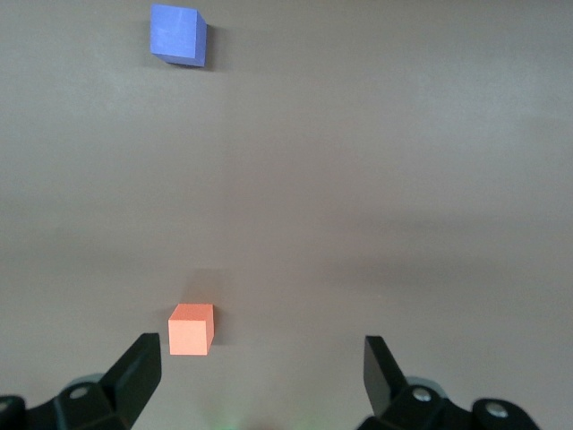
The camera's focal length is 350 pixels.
**Calling sorted(objects, key=lambda o: o.y) on pixel coordinates with y pointing down, which is first, the orange block at 192,331 or the blue block at 177,40?**
the blue block

**Which side edge of the image is the orange block at 192,331 close to, right or left?**
left

**To group a napkin with the orange block at 192,331, which side of the photo, right or left, should it be placed on?**
left

